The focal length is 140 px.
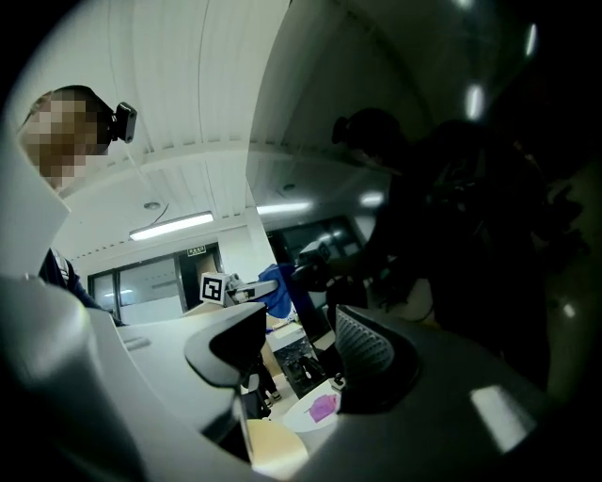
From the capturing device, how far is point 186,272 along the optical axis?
7.732ft

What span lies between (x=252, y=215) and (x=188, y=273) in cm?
178.9

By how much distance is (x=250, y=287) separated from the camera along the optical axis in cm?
31.3

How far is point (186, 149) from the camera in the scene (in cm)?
107.0

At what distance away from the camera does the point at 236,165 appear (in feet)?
5.45

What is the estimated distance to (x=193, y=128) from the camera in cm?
99.0

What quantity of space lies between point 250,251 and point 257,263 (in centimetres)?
25.4

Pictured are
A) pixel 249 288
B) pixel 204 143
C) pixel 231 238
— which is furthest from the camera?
pixel 231 238

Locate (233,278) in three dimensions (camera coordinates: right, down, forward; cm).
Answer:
(-17.9, 10.6, 34.2)

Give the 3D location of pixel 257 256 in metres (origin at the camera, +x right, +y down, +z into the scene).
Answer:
(-0.826, 0.351, 2.522)

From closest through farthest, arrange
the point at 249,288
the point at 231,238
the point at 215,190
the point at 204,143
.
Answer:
1. the point at 249,288
2. the point at 204,143
3. the point at 215,190
4. the point at 231,238

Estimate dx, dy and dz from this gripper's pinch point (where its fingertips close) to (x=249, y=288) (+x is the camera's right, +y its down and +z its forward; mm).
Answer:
(-116, 67, 205)

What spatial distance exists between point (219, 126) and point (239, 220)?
1782mm

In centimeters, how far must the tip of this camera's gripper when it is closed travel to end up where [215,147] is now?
172.4

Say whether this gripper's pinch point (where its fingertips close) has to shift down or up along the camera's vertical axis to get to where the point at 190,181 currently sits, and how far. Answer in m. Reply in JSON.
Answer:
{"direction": "up", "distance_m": 0.788}

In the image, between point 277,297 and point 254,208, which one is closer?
point 277,297

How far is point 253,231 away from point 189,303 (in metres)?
1.90

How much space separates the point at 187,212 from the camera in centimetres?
194.4

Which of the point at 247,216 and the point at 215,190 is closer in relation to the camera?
the point at 215,190

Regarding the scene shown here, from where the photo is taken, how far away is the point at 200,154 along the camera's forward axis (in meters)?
1.12

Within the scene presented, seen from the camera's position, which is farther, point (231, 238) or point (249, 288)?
point (231, 238)

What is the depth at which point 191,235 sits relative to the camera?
2234 millimetres

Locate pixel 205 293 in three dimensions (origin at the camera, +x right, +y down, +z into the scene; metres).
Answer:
(-0.231, 0.133, 0.288)

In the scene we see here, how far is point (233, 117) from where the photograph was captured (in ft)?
3.60

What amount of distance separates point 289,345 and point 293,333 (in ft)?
0.78

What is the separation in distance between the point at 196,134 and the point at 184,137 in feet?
0.41
